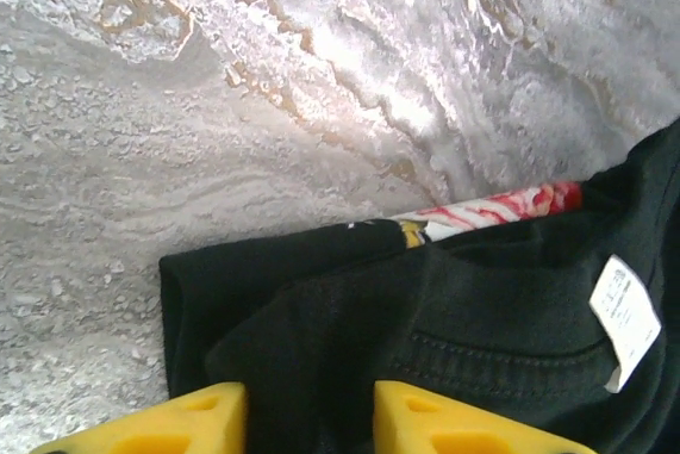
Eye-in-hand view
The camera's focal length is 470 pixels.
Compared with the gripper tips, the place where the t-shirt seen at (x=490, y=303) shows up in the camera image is higher.
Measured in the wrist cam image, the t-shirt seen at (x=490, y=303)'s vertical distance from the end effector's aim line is 0.5 inches up.
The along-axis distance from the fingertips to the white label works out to 1.1 inches.
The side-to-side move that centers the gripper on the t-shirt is 1.6 inches to the right.
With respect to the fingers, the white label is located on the right.
